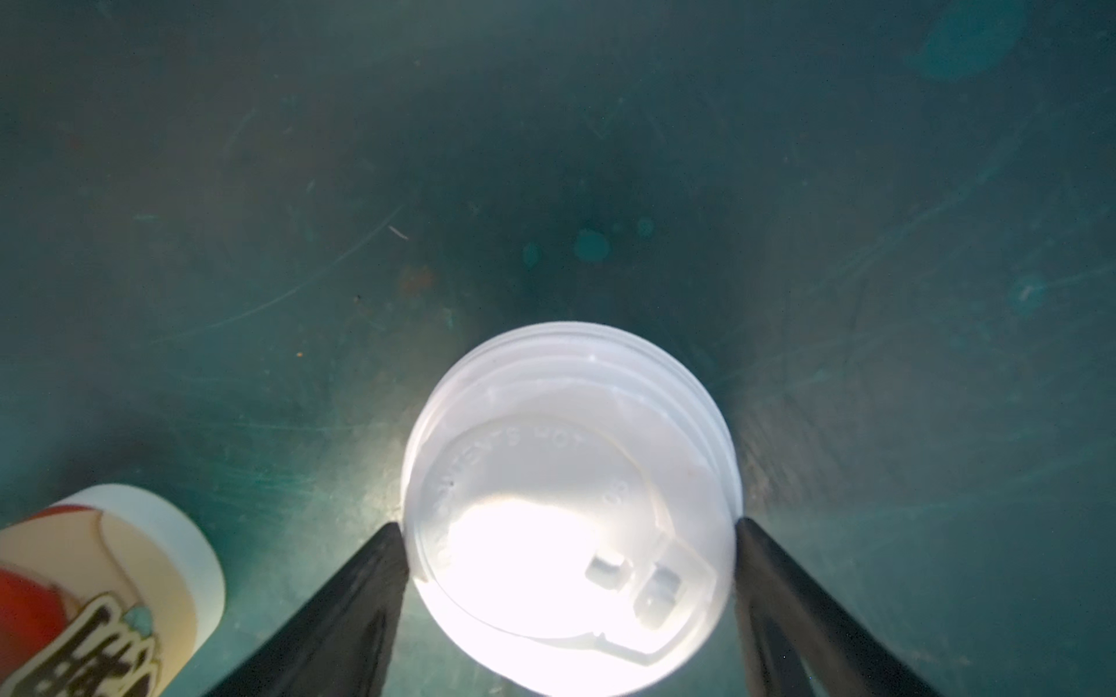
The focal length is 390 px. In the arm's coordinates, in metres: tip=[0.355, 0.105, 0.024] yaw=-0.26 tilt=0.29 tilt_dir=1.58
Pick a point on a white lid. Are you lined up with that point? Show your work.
White lid: at (575, 497)
Going straight down, the gripper lands at: (560, 551)
Gap right in the image ≈ 0.004 m
Gap up in the image ≈ 0.021 m
Image right, in the arm's axes = (cos(yaw), sin(yaw)) = (cos(-0.26), sin(-0.26)) = (0.966, -0.257)
Image up, in the arm's axes = (-sin(yaw), cos(yaw)) = (0.257, 0.966)
Move = gap right × image right + gap up × image up = 0.004 × (0.966, -0.257) + 0.021 × (0.257, 0.966) = (0.009, 0.019) m
New position = tip + move = (0.355, 0.105) + (0.009, 0.019) = (0.364, 0.124) m
Length of the move = √(0.009² + 0.019²) = 0.021 m
Lined up (within 0.02 m)? 0.021 ≥ 0.02, so no
